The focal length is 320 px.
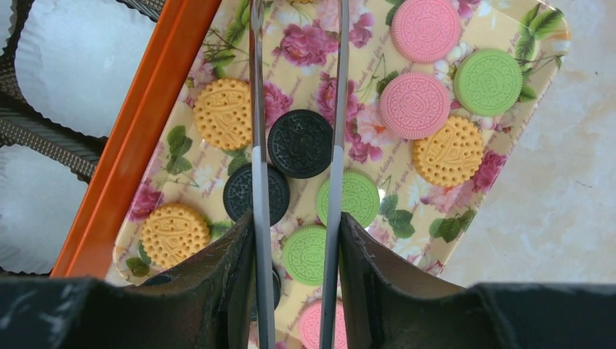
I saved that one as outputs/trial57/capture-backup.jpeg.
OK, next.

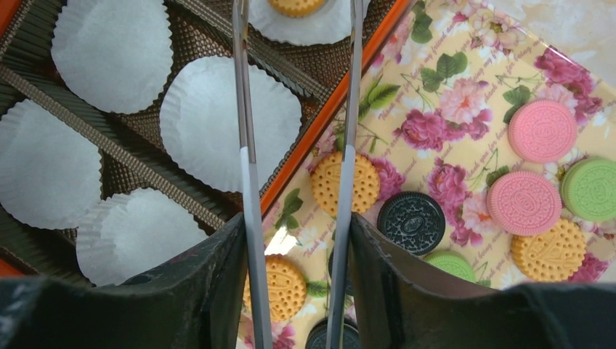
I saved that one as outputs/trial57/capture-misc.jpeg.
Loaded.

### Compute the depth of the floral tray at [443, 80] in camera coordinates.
About 22.6 cm.

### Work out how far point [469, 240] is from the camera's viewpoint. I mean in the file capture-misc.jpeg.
About 23.0 cm.

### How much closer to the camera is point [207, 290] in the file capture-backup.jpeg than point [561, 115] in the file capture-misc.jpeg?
15.3 cm.

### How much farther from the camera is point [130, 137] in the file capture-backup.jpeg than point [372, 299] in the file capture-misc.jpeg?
8.0 cm.

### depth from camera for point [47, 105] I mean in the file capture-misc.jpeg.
About 20.1 cm.

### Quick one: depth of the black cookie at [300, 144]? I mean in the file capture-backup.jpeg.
About 20.9 cm.

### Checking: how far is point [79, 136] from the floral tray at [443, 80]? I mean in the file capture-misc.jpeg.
About 26.9 cm.

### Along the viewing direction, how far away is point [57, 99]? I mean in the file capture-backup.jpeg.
About 21.3 cm.

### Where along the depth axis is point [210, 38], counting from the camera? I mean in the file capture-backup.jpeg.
About 20.5 cm.

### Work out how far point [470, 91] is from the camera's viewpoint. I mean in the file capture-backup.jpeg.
About 20.9 cm.

